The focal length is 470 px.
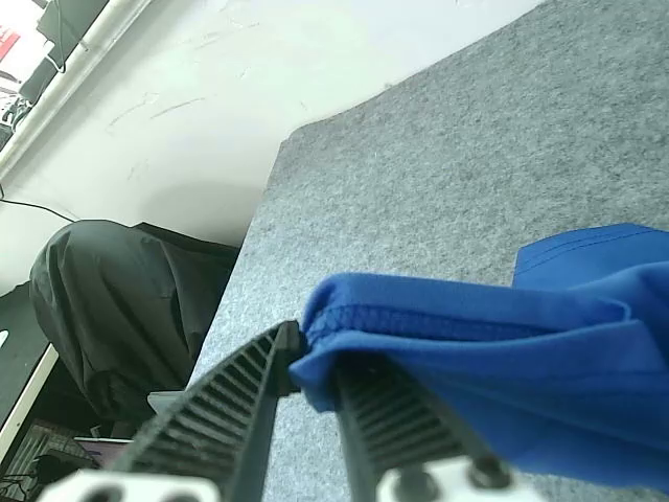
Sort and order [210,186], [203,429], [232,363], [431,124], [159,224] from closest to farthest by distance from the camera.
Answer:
[203,429], [232,363], [431,124], [210,186], [159,224]

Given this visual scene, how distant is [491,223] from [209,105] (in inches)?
19.28

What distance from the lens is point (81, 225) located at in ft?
2.427

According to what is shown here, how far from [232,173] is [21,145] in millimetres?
393

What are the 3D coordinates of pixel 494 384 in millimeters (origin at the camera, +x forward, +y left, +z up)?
(122, -42, -34)

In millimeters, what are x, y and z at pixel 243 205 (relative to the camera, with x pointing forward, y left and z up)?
(876, 166, 86)

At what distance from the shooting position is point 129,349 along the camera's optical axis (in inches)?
30.17

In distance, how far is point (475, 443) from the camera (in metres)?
0.084

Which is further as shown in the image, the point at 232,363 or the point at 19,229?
the point at 19,229

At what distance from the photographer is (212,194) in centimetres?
87.0

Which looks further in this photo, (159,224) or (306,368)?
(159,224)

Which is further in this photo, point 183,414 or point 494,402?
point 494,402

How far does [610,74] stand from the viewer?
1.145ft

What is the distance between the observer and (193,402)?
0.098 meters

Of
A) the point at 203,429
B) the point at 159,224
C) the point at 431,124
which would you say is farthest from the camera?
the point at 159,224

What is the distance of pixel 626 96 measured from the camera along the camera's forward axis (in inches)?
12.95

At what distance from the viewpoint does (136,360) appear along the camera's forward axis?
78.0cm

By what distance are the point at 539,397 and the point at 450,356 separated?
0.090 ft

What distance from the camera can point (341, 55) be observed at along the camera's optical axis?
56.3cm

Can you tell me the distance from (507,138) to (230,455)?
36.4cm

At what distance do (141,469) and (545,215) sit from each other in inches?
11.99

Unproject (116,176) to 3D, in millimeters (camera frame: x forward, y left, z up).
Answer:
(892, 406, 142)

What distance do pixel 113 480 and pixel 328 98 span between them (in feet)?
1.946
